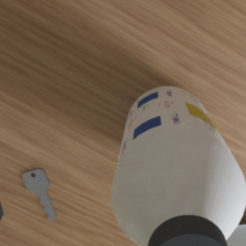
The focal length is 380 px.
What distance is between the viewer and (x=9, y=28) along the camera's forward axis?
293 mm

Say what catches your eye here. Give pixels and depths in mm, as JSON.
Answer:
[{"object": "key", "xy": [40, 189], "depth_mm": 324}, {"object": "bottle", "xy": [176, 180], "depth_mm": 154}]

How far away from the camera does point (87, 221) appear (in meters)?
0.332

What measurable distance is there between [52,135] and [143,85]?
86 mm

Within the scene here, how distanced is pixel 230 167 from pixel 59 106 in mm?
173

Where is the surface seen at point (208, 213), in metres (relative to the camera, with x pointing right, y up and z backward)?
(0.033, -0.035, -0.145)

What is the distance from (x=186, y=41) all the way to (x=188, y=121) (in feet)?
0.359

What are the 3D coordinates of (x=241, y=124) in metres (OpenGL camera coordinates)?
(0.096, -0.001, -0.300)

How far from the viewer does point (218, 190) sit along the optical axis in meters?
0.156

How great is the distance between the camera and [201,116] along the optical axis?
0.724 ft

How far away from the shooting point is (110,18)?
0.937 feet

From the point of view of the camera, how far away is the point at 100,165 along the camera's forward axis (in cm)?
31.8

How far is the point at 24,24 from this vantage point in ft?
0.956

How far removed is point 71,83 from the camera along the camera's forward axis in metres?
0.301
